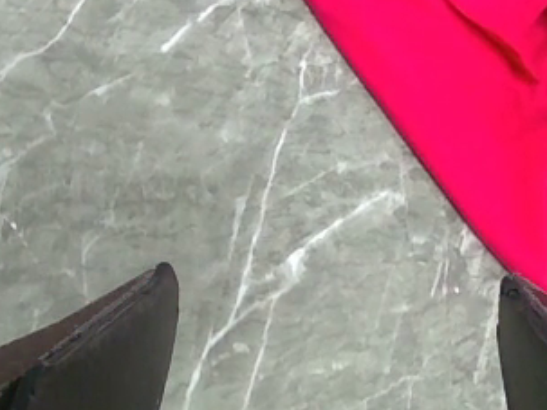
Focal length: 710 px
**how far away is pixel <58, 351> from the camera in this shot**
10.2 centimetres.

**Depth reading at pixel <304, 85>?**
41.2 centimetres.

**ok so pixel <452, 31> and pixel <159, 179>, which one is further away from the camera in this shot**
Pixel <452, 31>.

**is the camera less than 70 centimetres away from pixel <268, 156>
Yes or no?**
Yes.

